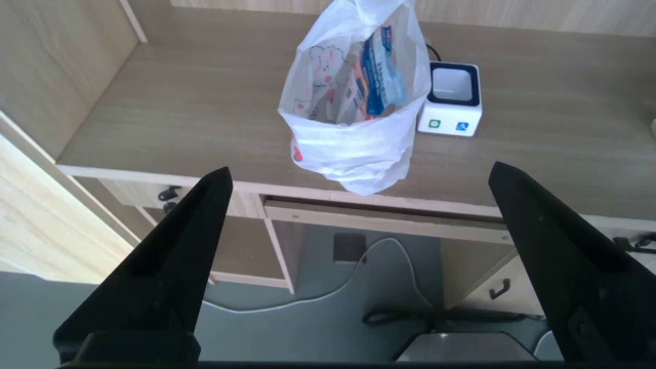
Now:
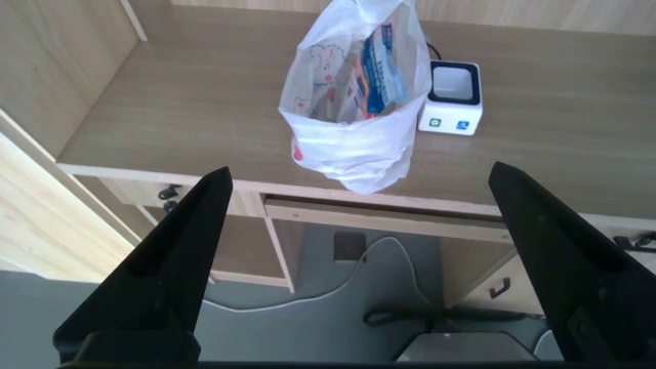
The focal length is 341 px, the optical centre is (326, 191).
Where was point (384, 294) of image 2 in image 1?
[384, 295]
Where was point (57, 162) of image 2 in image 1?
[57, 163]
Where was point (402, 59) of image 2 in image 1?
[401, 61]
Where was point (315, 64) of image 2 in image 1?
[314, 65]
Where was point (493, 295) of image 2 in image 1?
[493, 296]
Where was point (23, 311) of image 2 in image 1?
[22, 312]
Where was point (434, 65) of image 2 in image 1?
[433, 66]
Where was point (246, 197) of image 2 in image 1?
[246, 198]
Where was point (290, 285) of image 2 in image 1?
[290, 286]
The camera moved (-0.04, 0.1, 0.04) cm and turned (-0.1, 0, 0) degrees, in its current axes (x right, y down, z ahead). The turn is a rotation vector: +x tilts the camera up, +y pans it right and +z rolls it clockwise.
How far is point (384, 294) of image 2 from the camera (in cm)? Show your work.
Match in image 1: (384, 295)
Lens distortion: small
With the camera's turn undone = (384, 295) rotated by (0.1, 0, 0) degrees = (384, 294)
Disparity in x = 384 - 384 = 0 px, too small to triangulate
Estimated depth ≈ 110.4 cm
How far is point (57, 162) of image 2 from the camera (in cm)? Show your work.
Match in image 1: (57, 163)
Lens distortion: small
With the camera's turn undone = (57, 163) rotated by (0.1, 0, 0) degrees = (57, 162)
Disparity in x = 57 - 57 = 0 px, too small to triangulate
Estimated depth ≈ 52.6 cm
